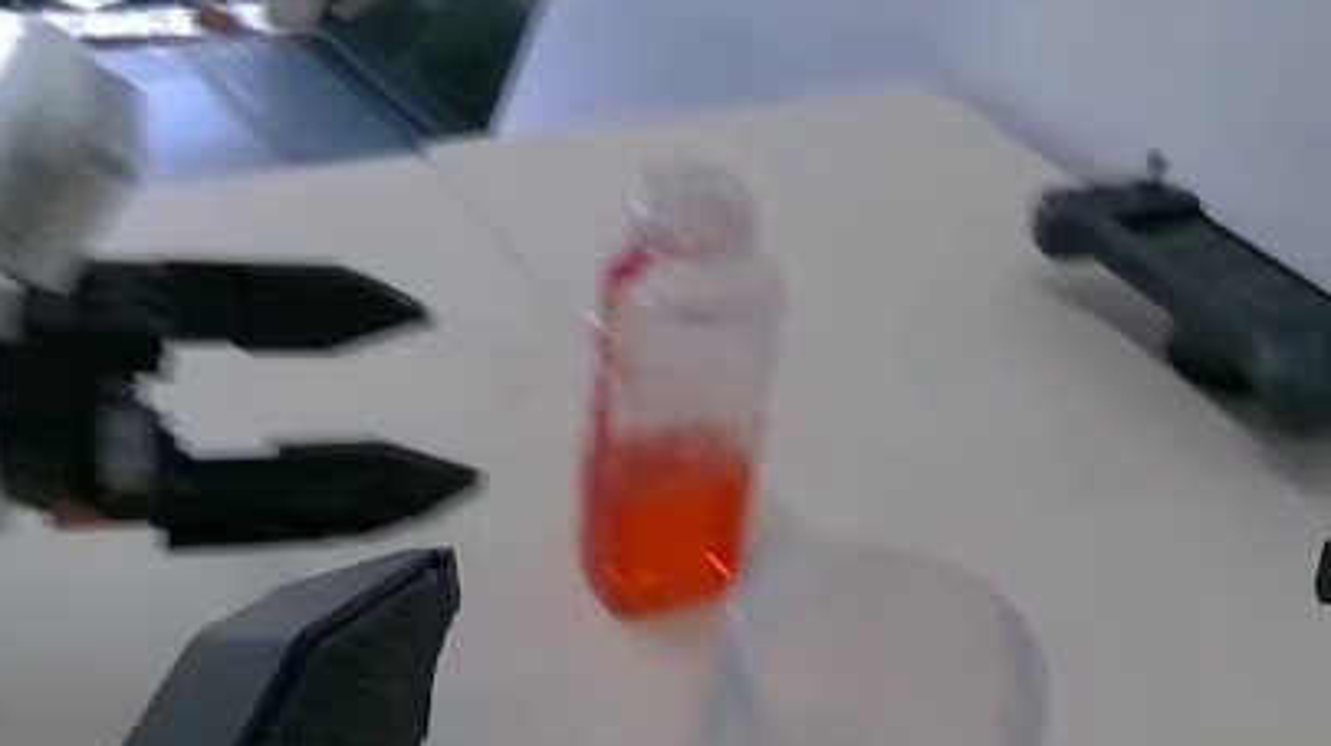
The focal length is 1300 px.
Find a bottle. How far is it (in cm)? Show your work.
Location: (688, 307)
Edges: (597, 382), (764, 399)
Apparent span = √((764 - 597)² + (399 - 382)²) = 168 px
True span ≈ 5.5 cm
Distance from the camera = focal length · true span / apparent span = 1300 · 5.5 / 168 = 42.6 cm
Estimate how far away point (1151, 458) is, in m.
0.597
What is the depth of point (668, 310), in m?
0.391
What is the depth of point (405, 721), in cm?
9.2
